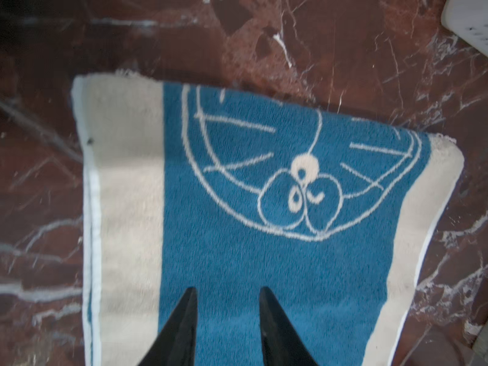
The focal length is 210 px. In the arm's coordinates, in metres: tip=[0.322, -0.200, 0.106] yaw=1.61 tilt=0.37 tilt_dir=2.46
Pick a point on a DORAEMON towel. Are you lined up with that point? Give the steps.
DORAEMON towel: pixel (242, 191)
Where the gripper would land: (200, 225)
Error right in the image ≈ 0.037 m
Error up in the image ≈ 0.027 m
Image right, in the arm's axes = (cos(yaw), sin(yaw)) = (cos(1.61), sin(1.61)) = (-0.039, 0.999)
Image up, in the arm's axes = (-sin(yaw), cos(yaw)) = (-0.999, -0.039)
Move = error right × image right + error up × image up = 0.037 × (-0.039, 0.999) + 0.027 × (-0.999, -0.039) = (-0.028, 0.036) m
New position = tip + move = (0.322, -0.200) + (-0.028, 0.036) = (0.294, -0.164) m
Length of the move = √((-0.028)² + 0.036²) = 0.046 m
Lined up (within 0.02 m)? 0.046 ≥ 0.02, so no
